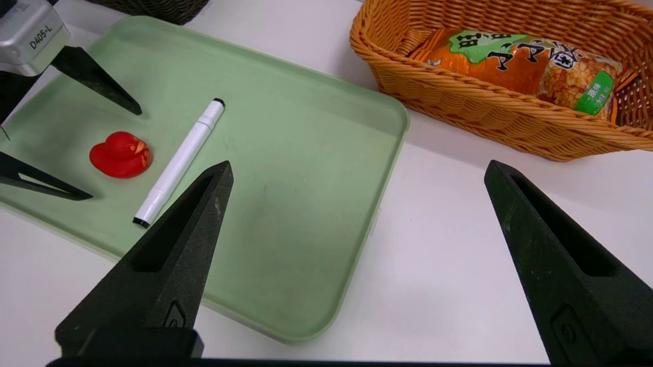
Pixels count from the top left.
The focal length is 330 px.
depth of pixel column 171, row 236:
0.08 m
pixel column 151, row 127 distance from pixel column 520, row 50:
0.38 m
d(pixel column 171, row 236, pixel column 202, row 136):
0.27 m
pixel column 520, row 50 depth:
0.31 m
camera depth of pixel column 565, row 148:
0.32 m
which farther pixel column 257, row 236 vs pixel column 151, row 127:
Pixel column 151, row 127
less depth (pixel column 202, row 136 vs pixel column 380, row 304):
Pixel column 380, row 304
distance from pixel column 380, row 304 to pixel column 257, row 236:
0.12 m
